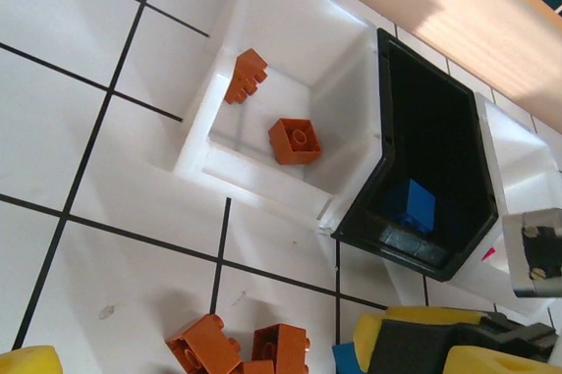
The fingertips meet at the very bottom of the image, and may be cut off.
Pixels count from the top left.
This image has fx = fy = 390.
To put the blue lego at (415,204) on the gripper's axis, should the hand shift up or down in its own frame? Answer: down
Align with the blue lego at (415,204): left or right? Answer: right
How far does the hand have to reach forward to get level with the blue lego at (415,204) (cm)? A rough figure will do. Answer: 23
